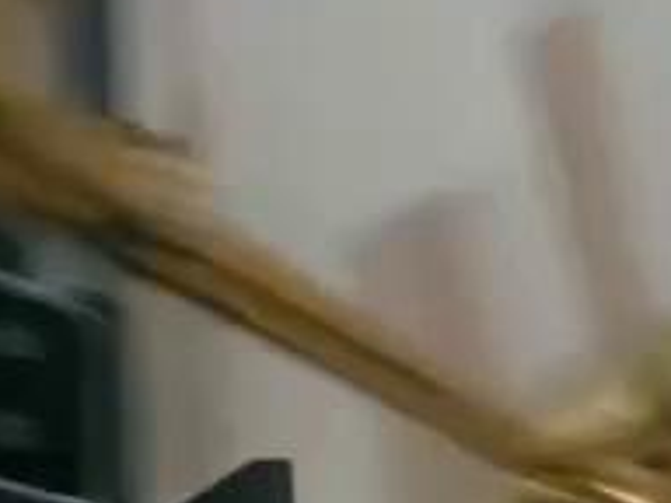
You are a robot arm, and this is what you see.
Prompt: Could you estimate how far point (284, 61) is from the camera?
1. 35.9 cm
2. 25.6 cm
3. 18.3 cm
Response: 2. 25.6 cm

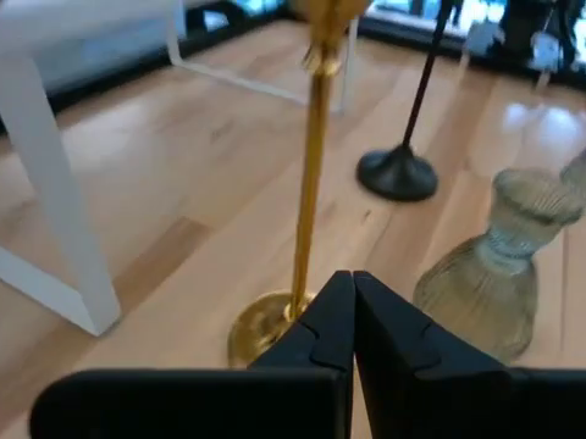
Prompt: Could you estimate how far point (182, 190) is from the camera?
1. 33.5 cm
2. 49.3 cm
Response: 1. 33.5 cm

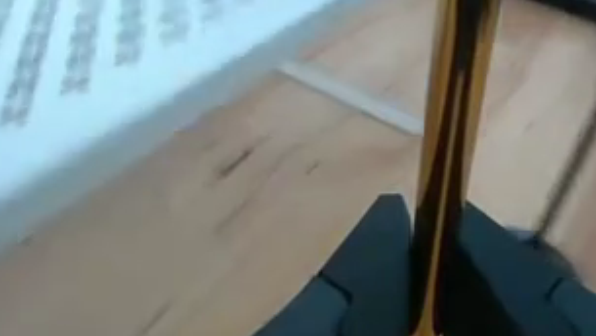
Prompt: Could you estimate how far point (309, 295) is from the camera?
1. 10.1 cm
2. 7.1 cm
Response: 2. 7.1 cm

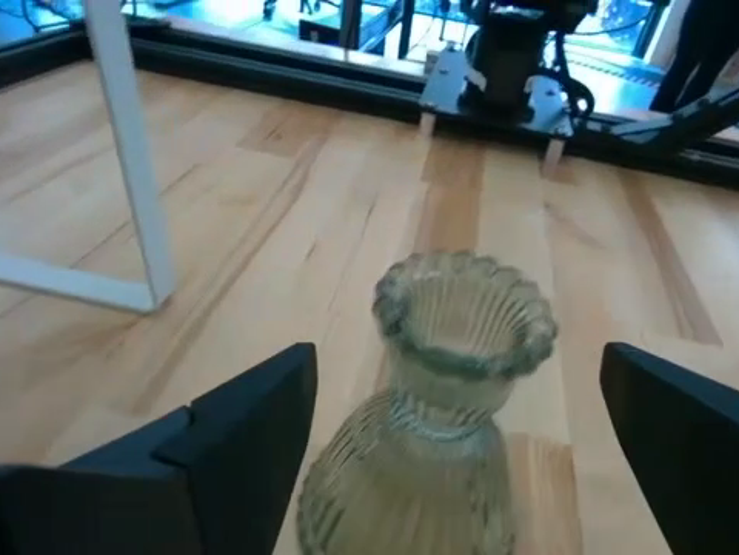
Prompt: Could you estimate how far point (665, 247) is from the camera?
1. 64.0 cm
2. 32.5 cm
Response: 2. 32.5 cm

